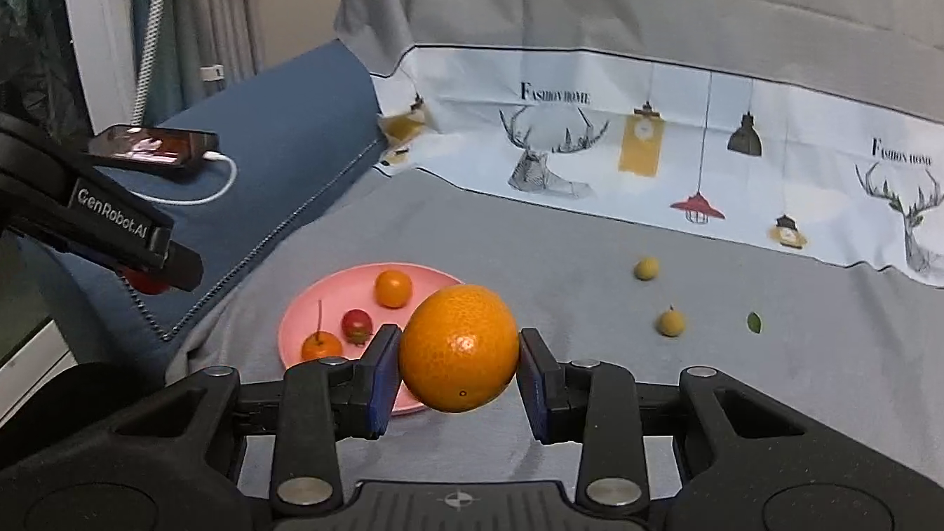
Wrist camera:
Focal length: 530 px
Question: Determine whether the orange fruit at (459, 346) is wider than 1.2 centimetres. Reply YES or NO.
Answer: YES

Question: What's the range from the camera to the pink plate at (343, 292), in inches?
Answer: Depth: 21 inches.

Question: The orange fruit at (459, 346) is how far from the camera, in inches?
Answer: Depth: 5 inches.

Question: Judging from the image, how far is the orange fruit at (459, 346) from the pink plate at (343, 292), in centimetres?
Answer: 44 centimetres

